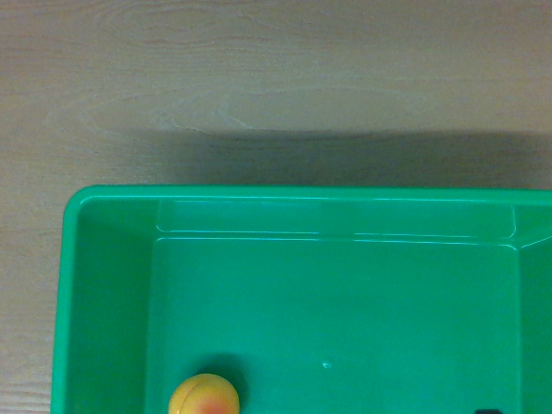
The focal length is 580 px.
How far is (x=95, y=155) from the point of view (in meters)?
0.590

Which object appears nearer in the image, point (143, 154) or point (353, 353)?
point (353, 353)

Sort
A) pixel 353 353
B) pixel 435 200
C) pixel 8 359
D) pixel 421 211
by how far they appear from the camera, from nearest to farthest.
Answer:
1. pixel 435 200
2. pixel 421 211
3. pixel 353 353
4. pixel 8 359

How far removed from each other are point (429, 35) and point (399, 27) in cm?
2.9

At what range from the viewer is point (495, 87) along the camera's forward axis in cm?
55.6

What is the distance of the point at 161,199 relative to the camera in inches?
17.54

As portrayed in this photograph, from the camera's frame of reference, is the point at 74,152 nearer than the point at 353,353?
No

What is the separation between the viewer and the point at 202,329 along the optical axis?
55.7cm

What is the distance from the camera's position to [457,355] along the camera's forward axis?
532mm

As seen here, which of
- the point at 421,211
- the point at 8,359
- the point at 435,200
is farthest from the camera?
the point at 8,359

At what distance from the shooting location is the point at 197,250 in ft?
1.851

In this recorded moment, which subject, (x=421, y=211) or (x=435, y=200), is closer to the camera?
(x=435, y=200)

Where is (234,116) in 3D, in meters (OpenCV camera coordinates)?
(-0.041, -0.090, 0.578)

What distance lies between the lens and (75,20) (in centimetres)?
60.4

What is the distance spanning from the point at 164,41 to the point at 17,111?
0.165 meters

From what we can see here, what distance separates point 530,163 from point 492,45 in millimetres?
118

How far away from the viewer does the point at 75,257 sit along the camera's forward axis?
0.447 meters

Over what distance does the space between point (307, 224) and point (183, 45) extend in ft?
0.742

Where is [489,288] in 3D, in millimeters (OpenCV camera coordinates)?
(195, 74, 536)

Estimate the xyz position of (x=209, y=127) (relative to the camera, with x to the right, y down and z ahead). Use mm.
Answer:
(-66, -79, 580)

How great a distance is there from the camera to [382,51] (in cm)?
56.9

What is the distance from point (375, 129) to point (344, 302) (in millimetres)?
168

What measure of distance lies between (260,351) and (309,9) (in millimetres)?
336
